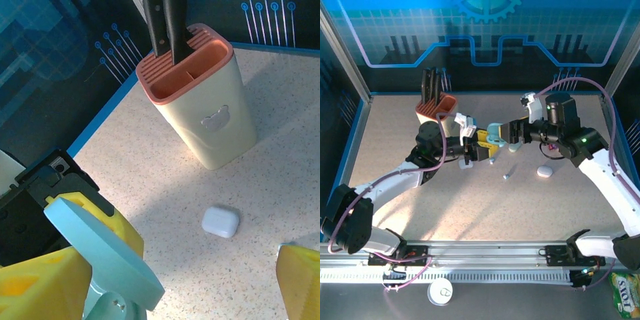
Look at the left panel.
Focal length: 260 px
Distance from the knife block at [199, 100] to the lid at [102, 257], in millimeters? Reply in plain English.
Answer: My estimate is 305 millimeters.
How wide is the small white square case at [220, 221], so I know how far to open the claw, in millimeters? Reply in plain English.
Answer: Something like 58 millimeters.
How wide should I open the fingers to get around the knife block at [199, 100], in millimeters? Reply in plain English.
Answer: 121 millimeters or so.
